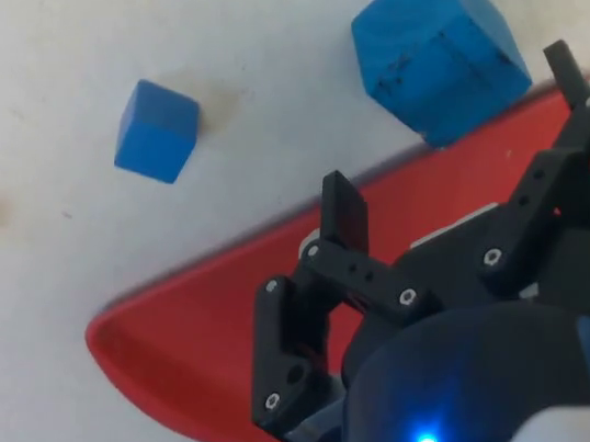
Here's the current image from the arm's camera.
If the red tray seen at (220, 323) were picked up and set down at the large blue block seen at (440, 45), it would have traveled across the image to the right.
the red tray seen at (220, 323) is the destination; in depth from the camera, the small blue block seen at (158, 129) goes farther
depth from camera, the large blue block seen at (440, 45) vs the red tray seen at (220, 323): closer
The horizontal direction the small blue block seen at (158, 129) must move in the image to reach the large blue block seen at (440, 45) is right.
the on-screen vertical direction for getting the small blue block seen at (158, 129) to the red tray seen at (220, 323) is down
